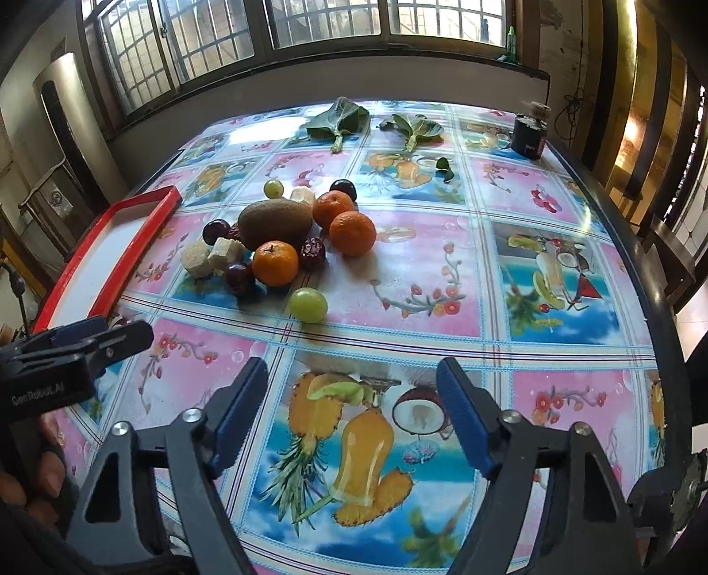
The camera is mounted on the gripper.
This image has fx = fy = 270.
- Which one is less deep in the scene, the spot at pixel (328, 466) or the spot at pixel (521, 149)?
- The spot at pixel (328, 466)
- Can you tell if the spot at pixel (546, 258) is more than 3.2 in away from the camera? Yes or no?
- Yes
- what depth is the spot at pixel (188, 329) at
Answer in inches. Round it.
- About 8 in
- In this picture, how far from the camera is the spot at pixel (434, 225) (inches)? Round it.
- About 9 in
